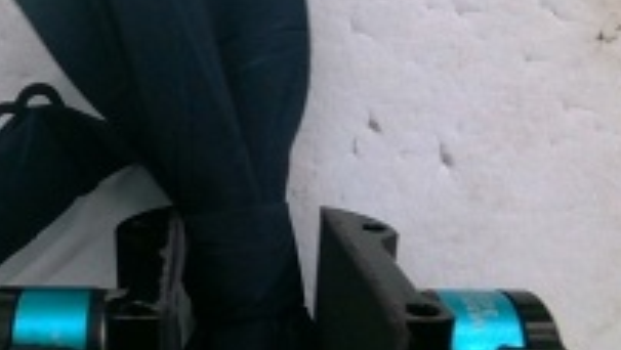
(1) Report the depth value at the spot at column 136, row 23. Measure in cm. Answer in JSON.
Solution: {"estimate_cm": 8.0}
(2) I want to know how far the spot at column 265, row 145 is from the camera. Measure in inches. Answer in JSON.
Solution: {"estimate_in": 3.8}
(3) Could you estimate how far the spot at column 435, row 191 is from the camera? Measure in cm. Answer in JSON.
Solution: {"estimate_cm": 12.5}
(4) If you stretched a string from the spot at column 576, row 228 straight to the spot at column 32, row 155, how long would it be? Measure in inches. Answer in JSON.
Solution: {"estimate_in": 3.8}
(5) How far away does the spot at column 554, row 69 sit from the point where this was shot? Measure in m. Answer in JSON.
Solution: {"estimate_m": 0.136}
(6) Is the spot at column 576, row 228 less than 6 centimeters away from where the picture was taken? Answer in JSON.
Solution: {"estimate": false}
